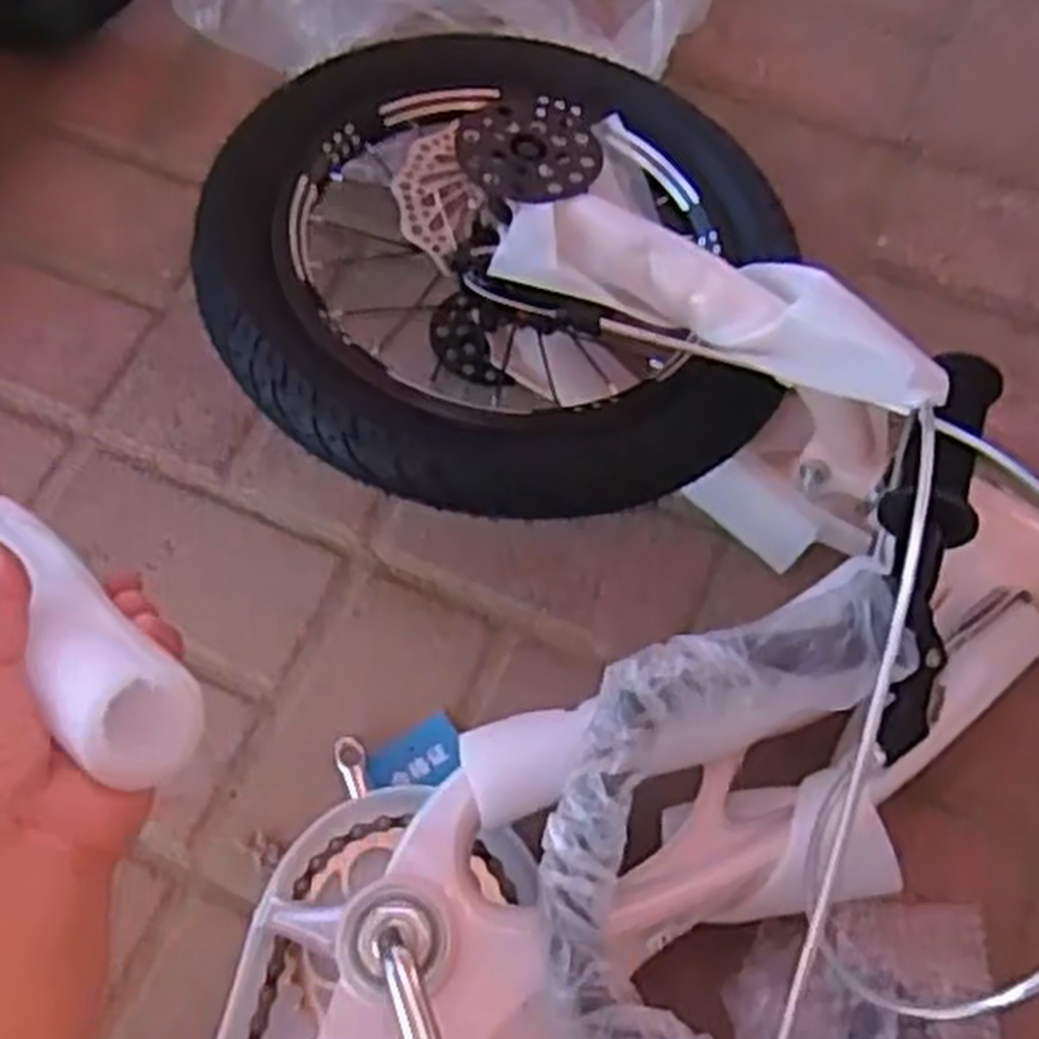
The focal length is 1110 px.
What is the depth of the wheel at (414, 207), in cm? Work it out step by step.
Edge pixels: (191, 251), (800, 251)
Physical size ≈ 33.7 cm
Size in the image = 800 - 191 = 609 px
Depth = focal length × physical size / size in the image = 1110 × 33.7 / 609 = 61.4 cm
